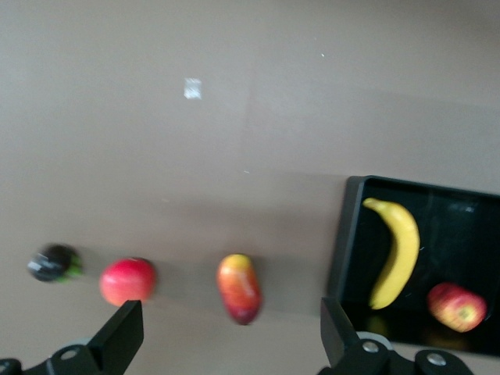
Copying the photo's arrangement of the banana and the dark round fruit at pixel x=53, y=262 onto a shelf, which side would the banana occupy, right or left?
right

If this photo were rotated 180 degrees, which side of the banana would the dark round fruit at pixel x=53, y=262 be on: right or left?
right

